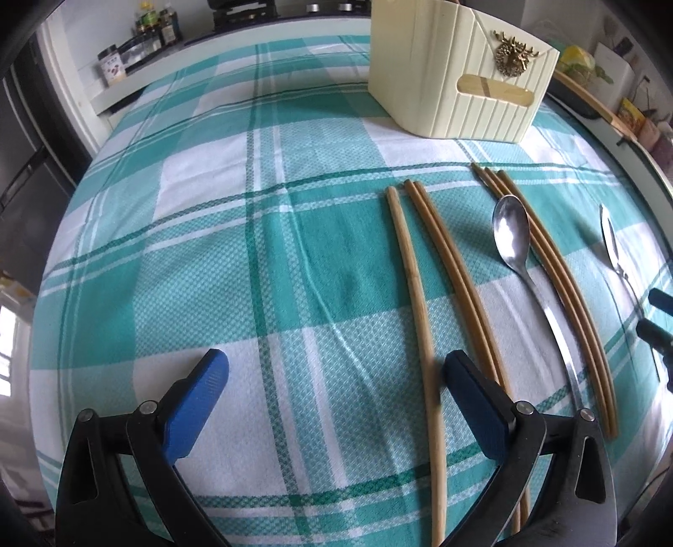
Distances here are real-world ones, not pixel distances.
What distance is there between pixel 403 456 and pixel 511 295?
4.05 inches

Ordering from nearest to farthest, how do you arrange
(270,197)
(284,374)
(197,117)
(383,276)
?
(284,374) < (383,276) < (270,197) < (197,117)

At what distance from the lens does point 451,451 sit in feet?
0.292

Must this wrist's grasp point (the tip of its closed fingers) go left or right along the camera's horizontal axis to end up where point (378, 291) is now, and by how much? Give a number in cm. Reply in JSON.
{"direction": "right", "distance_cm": 2.2}

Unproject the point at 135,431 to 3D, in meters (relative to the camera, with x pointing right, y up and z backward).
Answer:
(-0.060, -0.046, -0.051)

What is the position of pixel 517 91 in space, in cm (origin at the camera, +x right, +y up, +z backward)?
(16.1, 16.5, -13.9)

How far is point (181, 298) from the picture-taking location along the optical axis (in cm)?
12.6

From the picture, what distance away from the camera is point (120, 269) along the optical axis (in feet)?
0.442

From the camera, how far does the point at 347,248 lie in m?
0.138

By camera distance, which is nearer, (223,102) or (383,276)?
(383,276)

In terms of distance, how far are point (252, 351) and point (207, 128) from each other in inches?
8.82

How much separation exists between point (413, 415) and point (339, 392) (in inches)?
1.36

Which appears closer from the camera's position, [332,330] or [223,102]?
[332,330]

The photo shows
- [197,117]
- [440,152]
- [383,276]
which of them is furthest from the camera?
[197,117]

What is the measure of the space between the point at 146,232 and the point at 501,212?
23.0 centimetres

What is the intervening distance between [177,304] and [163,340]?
0.070ft

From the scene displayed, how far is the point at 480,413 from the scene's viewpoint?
0.235 ft

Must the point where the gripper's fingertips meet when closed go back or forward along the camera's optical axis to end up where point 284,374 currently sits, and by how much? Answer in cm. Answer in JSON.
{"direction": "back", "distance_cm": 2.3}

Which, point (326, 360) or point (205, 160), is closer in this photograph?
point (326, 360)

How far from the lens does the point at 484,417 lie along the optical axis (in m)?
0.069

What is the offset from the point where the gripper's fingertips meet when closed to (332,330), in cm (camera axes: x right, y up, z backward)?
(-0.1, 1.1, 1.3)

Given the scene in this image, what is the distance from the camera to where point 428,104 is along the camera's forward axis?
160 mm

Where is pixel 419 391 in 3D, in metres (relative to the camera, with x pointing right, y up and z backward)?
(0.038, -0.050, -0.104)

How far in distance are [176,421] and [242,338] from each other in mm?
56

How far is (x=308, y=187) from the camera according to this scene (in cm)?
15.9

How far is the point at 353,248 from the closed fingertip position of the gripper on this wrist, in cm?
5.2

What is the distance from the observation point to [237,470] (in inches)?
3.41
